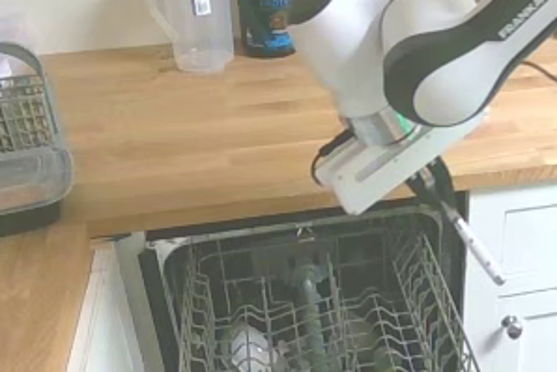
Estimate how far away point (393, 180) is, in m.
0.835
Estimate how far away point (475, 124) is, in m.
0.844
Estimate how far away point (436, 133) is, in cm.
82.8
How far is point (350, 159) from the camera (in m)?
0.798
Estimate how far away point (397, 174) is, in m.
0.833
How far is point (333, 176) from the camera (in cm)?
79.9
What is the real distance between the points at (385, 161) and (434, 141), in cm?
6.1
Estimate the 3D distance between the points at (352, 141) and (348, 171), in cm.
3.3
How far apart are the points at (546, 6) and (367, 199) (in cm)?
32.6
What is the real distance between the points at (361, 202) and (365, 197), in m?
0.008
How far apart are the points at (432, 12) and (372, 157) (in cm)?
20.9
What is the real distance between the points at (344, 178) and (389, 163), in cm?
5.4
